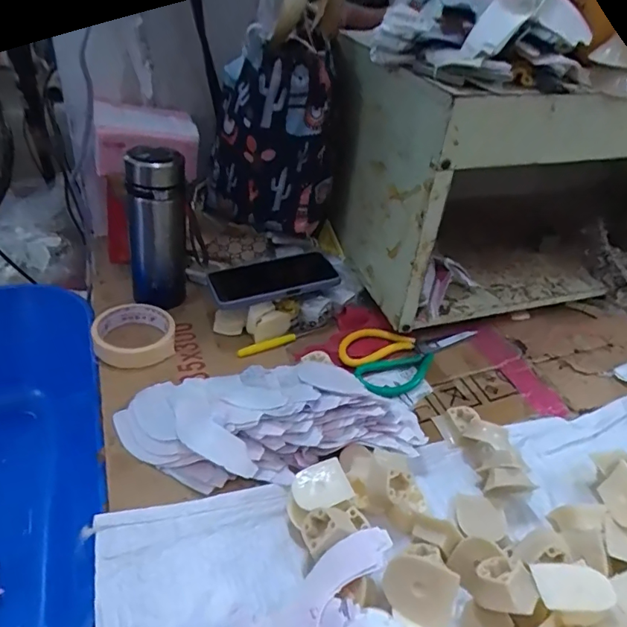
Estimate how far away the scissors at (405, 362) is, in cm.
62.7
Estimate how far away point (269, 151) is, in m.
0.576
